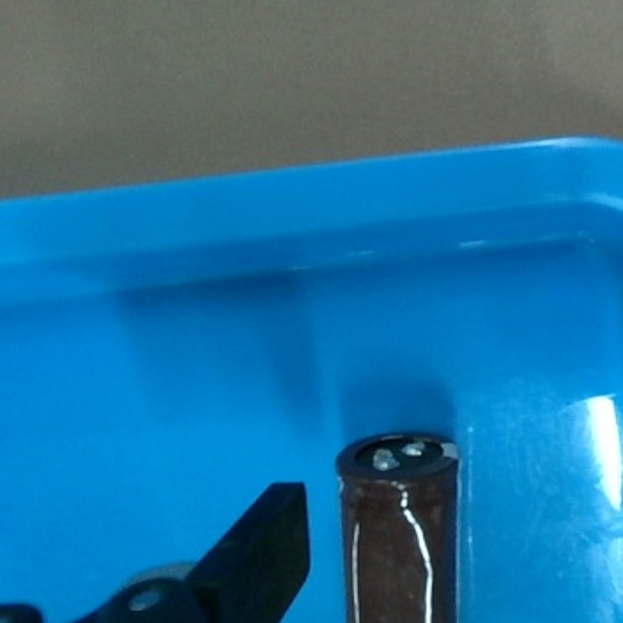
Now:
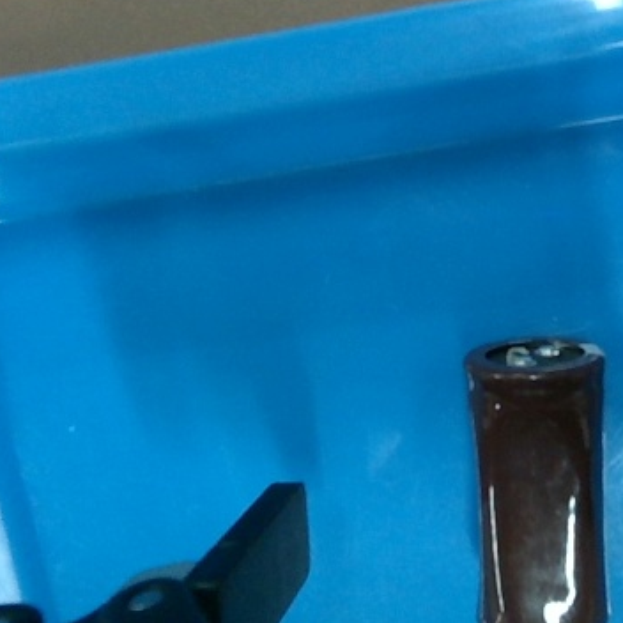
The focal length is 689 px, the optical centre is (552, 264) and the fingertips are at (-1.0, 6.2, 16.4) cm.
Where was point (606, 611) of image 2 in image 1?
out of view
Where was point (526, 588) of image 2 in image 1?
out of view
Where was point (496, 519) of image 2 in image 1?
[358, 599]
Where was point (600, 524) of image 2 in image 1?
[451, 602]
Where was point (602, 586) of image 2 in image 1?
out of view
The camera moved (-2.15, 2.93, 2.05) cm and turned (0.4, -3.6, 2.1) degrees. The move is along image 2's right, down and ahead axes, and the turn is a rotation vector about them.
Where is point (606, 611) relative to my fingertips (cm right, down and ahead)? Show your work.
Match in image 1: out of view, so can't triangulate
Depth: about 15.4 cm
Right of the camera = (x - centre x) * depth / focal length = (606 - 552) * 15.4 / 689 = 1.2 cm
Down from the camera = (y - centre y) * depth / focal length = (611 - 264) * 15.4 / 689 = 7.8 cm
Offset = (right, down, depth) - fingertips = (1.2, 7.8, 15.4) - (-1.0, 6.2, 16.4) = (2.2, 1.6, -1.0) cm
Between the fingers? maybe
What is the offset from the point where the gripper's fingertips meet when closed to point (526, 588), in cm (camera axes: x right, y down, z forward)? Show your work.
Match in image 1: out of view, so can't triangulate
Depth: about 14.5 cm
Right of the camera = (x - centre x) * depth / focal length = (526 - 552) * 14.5 / 689 = -0.5 cm
Down from the camera = (y - centre y) * depth / focal length = (588 - 264) * 14.5 / 689 = 6.8 cm
Offset = (right, down, depth) - fingertips = (-0.5, 6.8, 14.5) - (-1.0, 6.2, 16.4) = (0.5, 0.6, -1.9) cm
Between the fingers? yes
